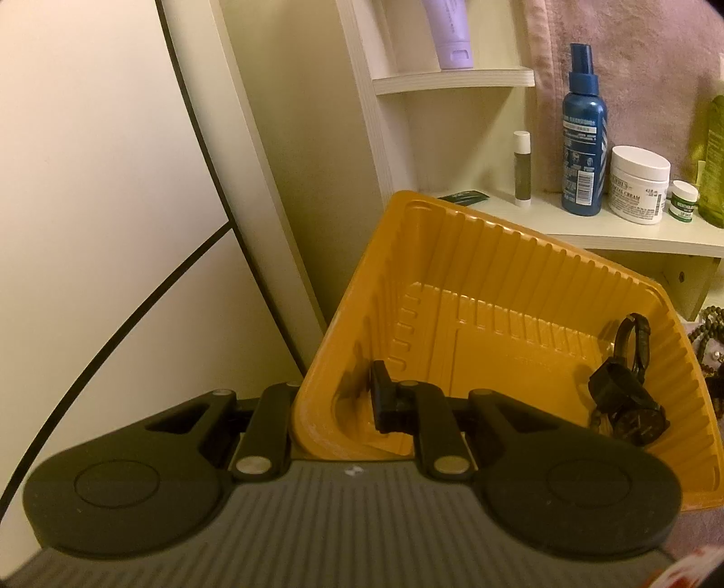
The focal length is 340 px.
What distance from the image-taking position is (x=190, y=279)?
1.060 ft

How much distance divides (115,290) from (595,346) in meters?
0.411

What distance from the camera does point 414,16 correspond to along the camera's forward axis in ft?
0.803

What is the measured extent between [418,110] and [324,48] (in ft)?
0.384

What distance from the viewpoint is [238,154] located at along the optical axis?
33.6 cm

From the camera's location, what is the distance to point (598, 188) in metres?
0.234

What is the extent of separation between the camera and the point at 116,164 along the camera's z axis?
22.9 cm

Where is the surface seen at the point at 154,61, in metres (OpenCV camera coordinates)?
(-0.204, -0.227, 0.243)

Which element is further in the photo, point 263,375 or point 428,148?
point 263,375

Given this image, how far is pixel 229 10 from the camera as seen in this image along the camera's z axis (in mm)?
266

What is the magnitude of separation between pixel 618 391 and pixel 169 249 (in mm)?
389

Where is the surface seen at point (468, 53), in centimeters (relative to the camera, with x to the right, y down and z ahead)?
(8.6, -18.1, 20.9)

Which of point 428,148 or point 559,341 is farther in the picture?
point 428,148

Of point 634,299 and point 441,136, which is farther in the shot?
point 441,136

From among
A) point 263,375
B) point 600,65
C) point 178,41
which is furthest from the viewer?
point 263,375

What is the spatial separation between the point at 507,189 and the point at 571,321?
148 mm

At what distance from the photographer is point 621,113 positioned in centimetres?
21.5

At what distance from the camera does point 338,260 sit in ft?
1.496

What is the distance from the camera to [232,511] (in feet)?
0.156

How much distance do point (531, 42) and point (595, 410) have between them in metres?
0.307

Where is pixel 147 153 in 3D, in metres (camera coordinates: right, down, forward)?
(-0.196, -0.126, 0.259)

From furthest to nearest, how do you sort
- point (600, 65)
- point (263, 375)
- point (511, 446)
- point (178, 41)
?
1. point (263, 375)
2. point (178, 41)
3. point (600, 65)
4. point (511, 446)

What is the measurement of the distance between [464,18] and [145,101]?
29.1cm
